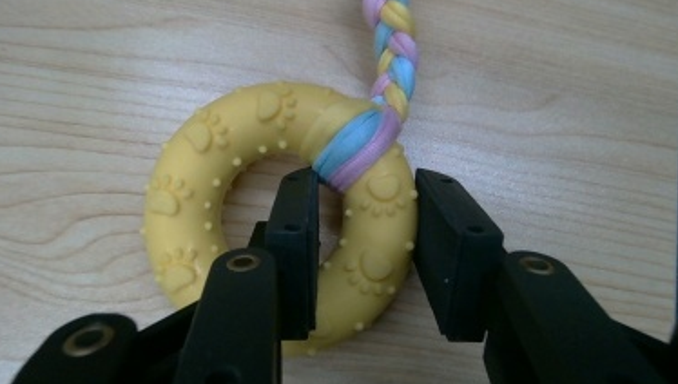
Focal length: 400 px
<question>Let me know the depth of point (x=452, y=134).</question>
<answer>12.3 cm</answer>
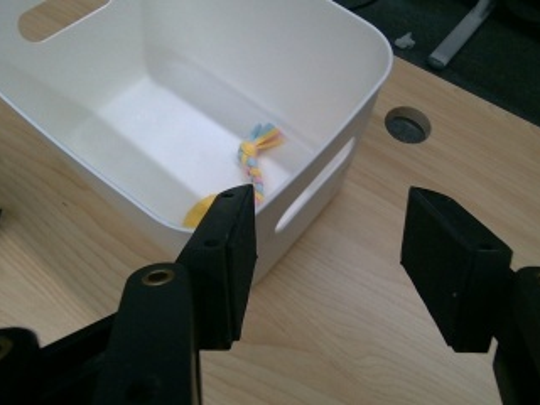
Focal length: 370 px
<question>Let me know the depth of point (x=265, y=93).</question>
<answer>35.8 cm</answer>
